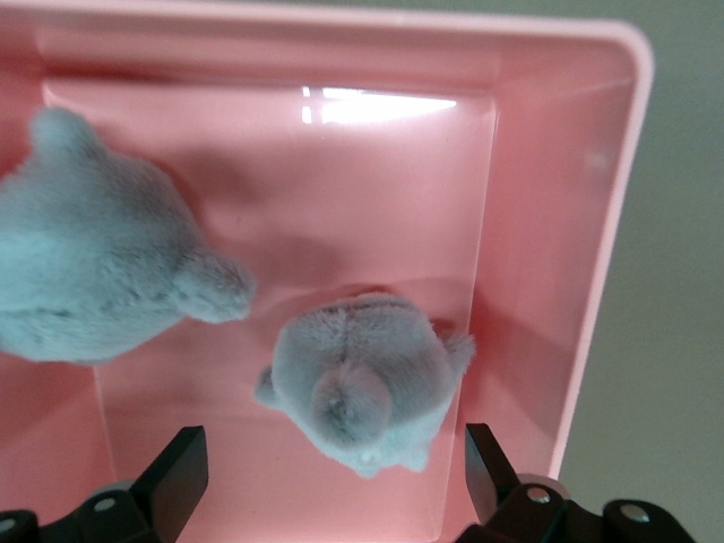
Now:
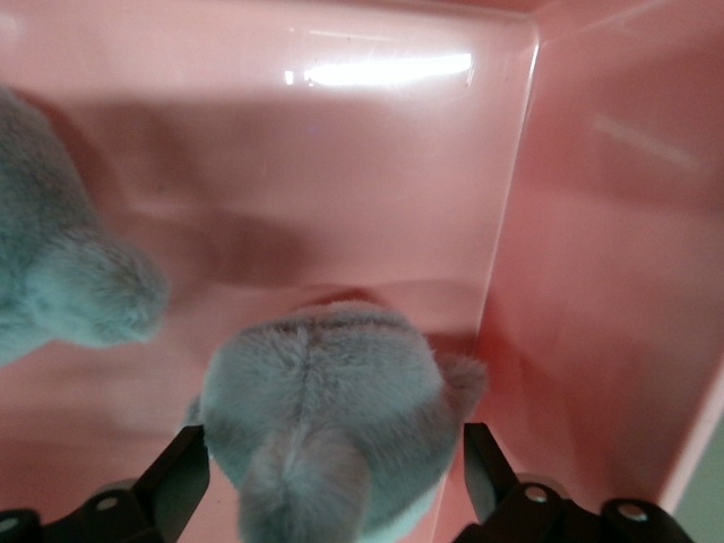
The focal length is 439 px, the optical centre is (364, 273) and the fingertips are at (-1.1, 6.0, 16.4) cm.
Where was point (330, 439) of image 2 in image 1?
[364, 371]
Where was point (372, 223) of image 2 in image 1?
[386, 237]
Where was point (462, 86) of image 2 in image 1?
[443, 139]
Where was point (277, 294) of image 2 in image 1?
[321, 292]
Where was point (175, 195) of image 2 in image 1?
[248, 223]
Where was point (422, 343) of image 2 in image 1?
[424, 317]
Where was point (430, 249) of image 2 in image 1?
[429, 255]
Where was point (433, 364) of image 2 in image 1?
[433, 332]
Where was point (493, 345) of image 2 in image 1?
[479, 323]
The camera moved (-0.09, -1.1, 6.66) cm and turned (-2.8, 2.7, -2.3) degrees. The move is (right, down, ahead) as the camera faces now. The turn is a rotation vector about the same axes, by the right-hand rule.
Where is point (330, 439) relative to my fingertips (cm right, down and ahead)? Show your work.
Same point in image 1: (364, 371)
Lens distortion: small
Corrected for the turn = (364, 371) rotated by (2.8, -2.7, 2.3) degrees = (340, 348)
Parallax in y = 348 - 439 = -91 px
Pixels from centre = 348 - 273 = 75 px
Depth = (focal length · move down - pixels from centre · move ahead) / parallax = (439 · (-1.1) - 75 · 6.66) / (-91) = (-482.9 - 499.5) / (-91) = -982.4 / (-91) = 10.8 cm
Right of the camera = (x - centre x) · depth / focal length = (330 - 364) · 10.8 / 439 = -0.8 cm
Down from the camera = (y - centre y) · depth / focal length = (439 - 273) · 10.8 / 439 = 4.1 cm
From the fingertips = (right, down, depth) - fingertips = (-0.8, 4.1, 10.8) - (-1.1, 6.0, 16.4) = (0.3, -1.9, -5.6) cm
Between the fingers? no
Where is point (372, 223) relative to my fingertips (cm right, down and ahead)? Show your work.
Same point in image 1: (386, 237)
Lens distortion: small
Corrected for the turn = (386, 237) rotated by (2.8, -2.7, 2.3) degrees = (367, 216)
Parallax in y = 216 - 223 = -7 px, too small to triangulate
Estimated depth ≈ 16.6 cm
Right of the camera = (x - centre x) · depth / focal length = (372 - 364) · 16.6 / 439 = 0.3 cm
Down from the camera = (y - centre y) · depth / focal length = (223 - 273) · 16.6 / 439 = -1.9 cm
From the fingertips = (right, down, depth) - fingertips = (0.3, -1.9, 16.6) - (-1.1, 6.0, 16.4) = (1.4, -7.9, 0.2) cm
Between the fingers? no
